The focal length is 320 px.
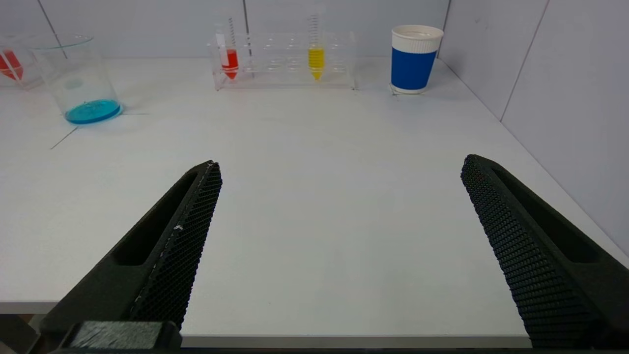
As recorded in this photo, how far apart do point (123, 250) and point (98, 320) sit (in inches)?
0.80

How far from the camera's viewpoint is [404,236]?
0.28 meters

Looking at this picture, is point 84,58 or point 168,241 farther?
point 84,58

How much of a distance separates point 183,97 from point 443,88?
1.420 ft

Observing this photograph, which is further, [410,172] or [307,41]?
[307,41]

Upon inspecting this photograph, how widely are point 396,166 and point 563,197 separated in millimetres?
168

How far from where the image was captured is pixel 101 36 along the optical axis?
659 millimetres

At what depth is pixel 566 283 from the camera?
0.07 m

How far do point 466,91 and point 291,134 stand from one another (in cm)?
31.3

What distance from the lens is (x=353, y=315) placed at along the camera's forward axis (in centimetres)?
22.2

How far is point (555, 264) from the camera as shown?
0.07 metres

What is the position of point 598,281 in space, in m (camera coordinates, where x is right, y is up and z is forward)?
(0.061, -0.022, 0.068)

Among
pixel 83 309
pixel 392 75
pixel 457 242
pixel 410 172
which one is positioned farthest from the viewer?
pixel 392 75

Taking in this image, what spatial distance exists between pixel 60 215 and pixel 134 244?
0.976 feet

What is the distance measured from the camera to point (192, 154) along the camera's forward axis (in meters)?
0.39

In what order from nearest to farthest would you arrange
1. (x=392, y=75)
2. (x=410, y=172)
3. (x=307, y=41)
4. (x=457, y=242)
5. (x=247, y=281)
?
(x=247, y=281) < (x=457, y=242) < (x=410, y=172) < (x=392, y=75) < (x=307, y=41)

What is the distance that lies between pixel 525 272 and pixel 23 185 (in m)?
0.45

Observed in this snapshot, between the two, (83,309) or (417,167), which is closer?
(83,309)

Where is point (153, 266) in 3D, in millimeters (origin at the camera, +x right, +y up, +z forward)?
(-38, -20, 74)

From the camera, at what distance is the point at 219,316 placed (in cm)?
22.2

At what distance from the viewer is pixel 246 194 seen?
32.7 centimetres

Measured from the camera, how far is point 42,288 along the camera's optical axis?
0.24 metres

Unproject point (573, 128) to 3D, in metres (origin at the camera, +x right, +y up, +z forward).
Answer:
(0.255, 0.052, 0.316)
